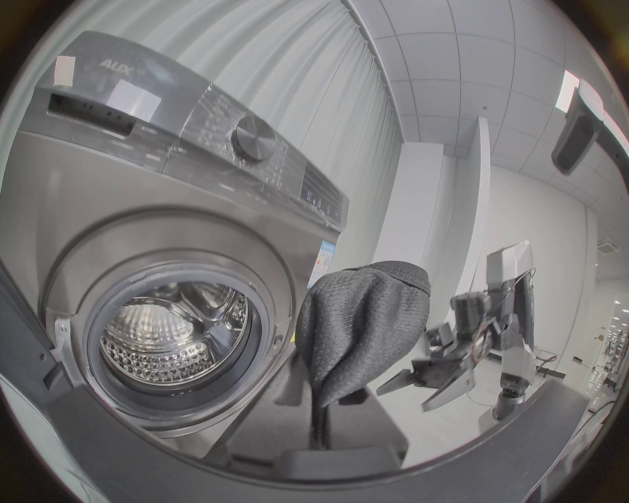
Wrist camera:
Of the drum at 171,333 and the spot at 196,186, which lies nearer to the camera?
The spot at 196,186.
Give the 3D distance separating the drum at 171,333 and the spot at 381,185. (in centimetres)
230 centimetres.
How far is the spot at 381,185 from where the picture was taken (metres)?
1.97 metres.
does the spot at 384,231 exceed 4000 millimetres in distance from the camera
No.
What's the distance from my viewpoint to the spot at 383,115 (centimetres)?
162 centimetres.
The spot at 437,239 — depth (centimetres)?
202 centimetres.
